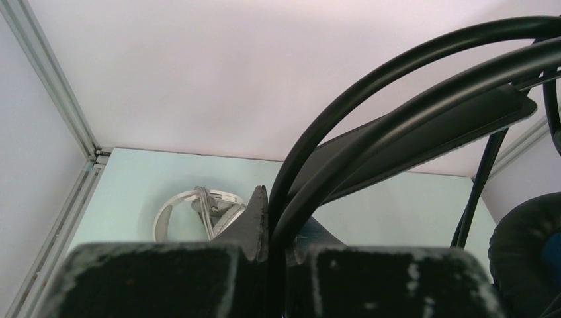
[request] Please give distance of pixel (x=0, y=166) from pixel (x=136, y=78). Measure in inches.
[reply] They're about 11.3 inches apart.
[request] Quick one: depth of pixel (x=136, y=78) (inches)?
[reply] Approximately 24.4 inches.
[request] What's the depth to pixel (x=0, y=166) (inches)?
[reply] That's 19.9 inches.
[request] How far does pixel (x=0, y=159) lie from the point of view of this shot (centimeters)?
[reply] It's 50.4 centimeters away.
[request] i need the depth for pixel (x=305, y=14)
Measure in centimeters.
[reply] It's about 52.4 centimeters away.
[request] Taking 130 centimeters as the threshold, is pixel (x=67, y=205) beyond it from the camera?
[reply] No.
